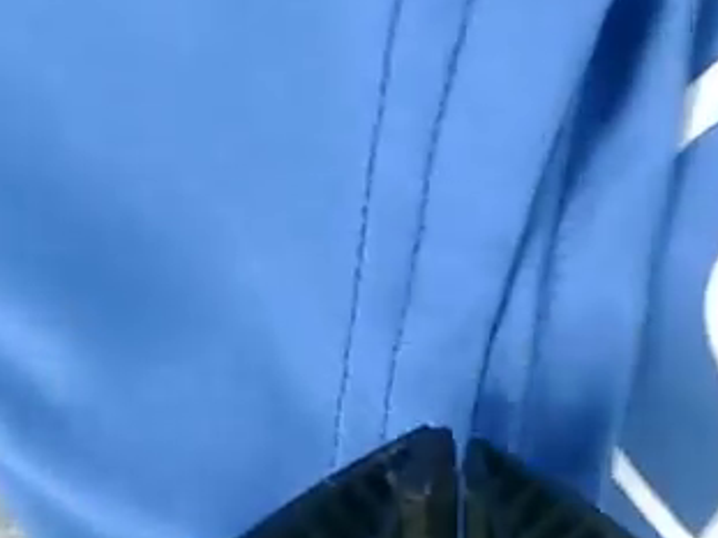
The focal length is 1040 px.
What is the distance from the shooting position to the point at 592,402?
0.126 meters

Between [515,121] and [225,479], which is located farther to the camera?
[225,479]

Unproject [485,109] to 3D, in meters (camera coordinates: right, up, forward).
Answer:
(0.014, 0.018, 0.115)

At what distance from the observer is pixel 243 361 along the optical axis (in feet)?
0.448

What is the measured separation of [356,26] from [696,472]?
69mm

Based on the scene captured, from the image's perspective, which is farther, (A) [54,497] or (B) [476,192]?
(A) [54,497]

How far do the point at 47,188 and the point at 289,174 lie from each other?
29 millimetres

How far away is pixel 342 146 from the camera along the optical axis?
0.122 meters

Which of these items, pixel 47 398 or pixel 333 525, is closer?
pixel 333 525

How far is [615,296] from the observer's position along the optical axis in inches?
4.73

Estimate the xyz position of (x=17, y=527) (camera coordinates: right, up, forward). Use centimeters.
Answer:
(-4.9, -3.8, 16.1)

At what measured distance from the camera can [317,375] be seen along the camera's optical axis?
134 mm

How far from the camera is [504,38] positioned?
0.111m

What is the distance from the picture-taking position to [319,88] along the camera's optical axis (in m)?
0.120

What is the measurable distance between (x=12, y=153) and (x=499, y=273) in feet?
0.193

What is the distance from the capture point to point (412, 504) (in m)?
0.115

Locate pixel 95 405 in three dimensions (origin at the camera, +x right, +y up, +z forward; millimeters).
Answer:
(-34, -18, 143)

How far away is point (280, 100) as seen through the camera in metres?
0.121

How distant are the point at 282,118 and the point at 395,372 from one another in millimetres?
34

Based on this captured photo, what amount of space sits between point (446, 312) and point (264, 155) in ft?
0.092
